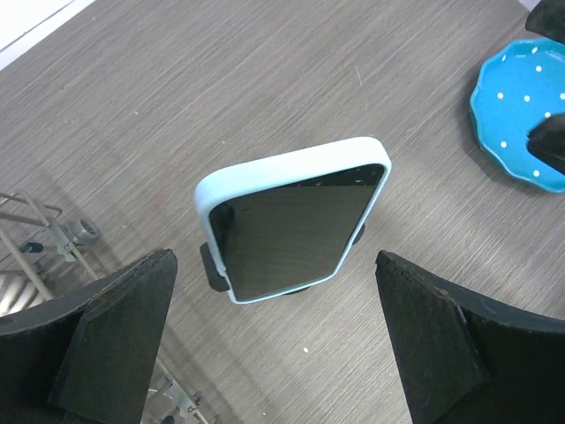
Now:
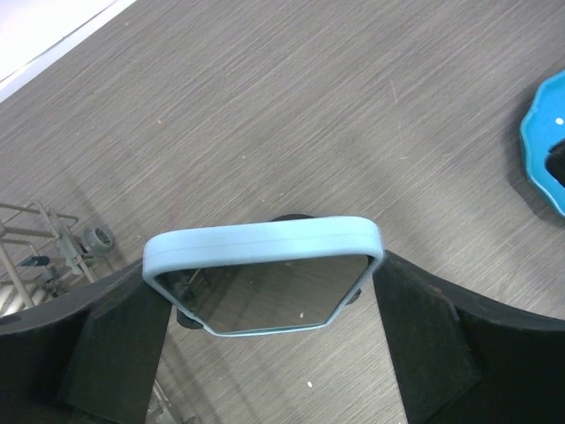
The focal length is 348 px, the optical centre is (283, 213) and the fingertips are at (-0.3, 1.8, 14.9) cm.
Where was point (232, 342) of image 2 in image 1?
[228, 319]
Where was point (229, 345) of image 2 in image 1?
[225, 323]
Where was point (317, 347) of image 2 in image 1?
[309, 314]
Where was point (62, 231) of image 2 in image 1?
[51, 220]
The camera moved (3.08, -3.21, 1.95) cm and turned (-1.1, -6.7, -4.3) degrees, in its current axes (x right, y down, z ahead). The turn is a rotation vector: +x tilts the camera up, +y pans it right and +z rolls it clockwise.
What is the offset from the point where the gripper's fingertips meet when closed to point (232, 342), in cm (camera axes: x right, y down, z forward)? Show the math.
Same point in image 1: (228, 319)
Lens distortion: small
With the camera's turn undone = (228, 319) rotated by (1.1, 6.7, 4.3) degrees = (262, 308)
Shift in y = 308 − 342 = -34 px
Pixels from centre = 308 − 213 = 95 px
Depth = (focal length × move down − pixels from centre × move ahead) / shift = (348 × (-3.21) − 95 × 1.95) / (-34) = (-1117.08 − 185.25) / (-34) = -1302.33 / (-34) = 38.3 cm
Right of the camera = (x − centre x) × depth / focal length = (232 − 283) × 38.3 / 348 = -5.6 cm
Down from the camera = (y − centre y) × depth / focal length = (342 − 213) × 38.3 / 348 = 14.2 cm
Offset = (right, down, depth) − fingertips = (-5.6, 14.2, 38.3) − (-0.3, 1.8, 14.9) = (-5.3, 12.4, 23.4) cm
Would the fingertips close on that exact spot? no
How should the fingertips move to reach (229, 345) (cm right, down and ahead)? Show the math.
Same point in image 1: (225, 323)
Lens distortion: small
With the camera's turn undone = (225, 323) rotated by (1.1, 6.7, 4.3) degrees = (259, 311)
Shift in y = 311 − 345 = -34 px
Pixels from centre = 311 − 213 = 98 px
Depth = (focal length × move down − pixels from centre × move ahead) / shift = (348 × (-3.21) − 98 × 1.95) / (-34) = (-1117.08 − 191.1) / (-34) = -1308.18 / (-34) = 38.5 cm
Right of the camera = (x − centre x) × depth / focal length = (229 − 283) × 38.5 / 348 = -6.0 cm
Down from the camera = (y − centre y) × depth / focal length = (345 − 213) × 38.5 / 348 = 14.6 cm
Offset = (right, down, depth) − fingertips = (-6.0, 14.6, 38.5) − (-0.3, 1.8, 14.9) = (-5.7, 12.8, 23.6) cm
Would the fingertips close on that exact spot? no
